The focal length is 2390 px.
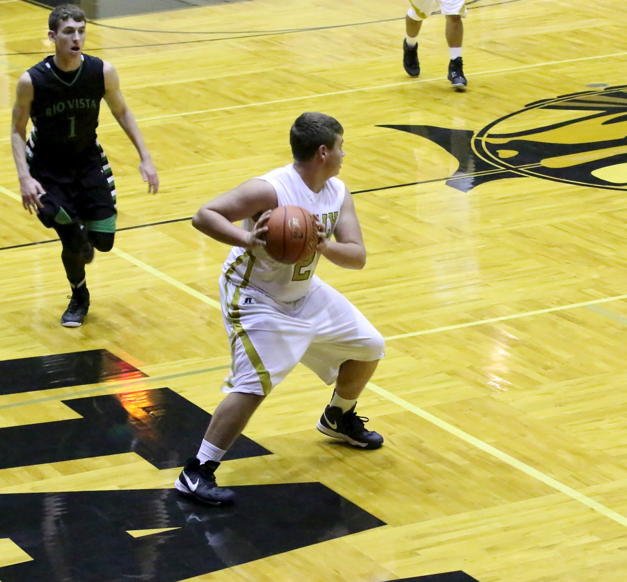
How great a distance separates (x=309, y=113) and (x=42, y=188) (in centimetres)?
353

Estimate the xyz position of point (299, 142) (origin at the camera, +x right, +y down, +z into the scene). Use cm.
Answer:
(-5, -53, 859)

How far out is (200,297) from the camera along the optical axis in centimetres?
1316

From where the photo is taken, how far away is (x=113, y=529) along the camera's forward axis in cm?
852

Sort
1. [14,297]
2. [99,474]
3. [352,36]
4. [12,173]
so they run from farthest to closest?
[352,36] > [12,173] > [14,297] > [99,474]

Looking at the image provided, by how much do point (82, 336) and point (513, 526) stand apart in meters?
4.16

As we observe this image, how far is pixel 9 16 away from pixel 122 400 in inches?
688

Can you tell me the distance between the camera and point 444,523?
28.5 feet

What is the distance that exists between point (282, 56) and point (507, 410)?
1368cm

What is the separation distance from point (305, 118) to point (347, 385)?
1.41 m

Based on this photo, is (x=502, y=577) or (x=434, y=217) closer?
(x=502, y=577)

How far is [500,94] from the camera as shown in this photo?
20922 millimetres

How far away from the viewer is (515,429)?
398 inches

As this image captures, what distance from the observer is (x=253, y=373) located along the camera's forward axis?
8656 mm

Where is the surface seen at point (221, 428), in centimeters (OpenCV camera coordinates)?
(-34, 50, 870)

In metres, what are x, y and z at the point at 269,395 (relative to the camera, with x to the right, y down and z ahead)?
(-0.20, 0.48, 10.93)

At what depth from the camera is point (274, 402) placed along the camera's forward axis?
1074cm

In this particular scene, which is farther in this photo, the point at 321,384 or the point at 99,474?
the point at 321,384

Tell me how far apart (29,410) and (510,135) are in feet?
28.8

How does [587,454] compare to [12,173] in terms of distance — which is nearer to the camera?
[587,454]

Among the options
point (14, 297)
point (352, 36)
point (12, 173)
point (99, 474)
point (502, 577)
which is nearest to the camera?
point (502, 577)

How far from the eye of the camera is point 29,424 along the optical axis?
10297mm

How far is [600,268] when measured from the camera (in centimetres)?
1366
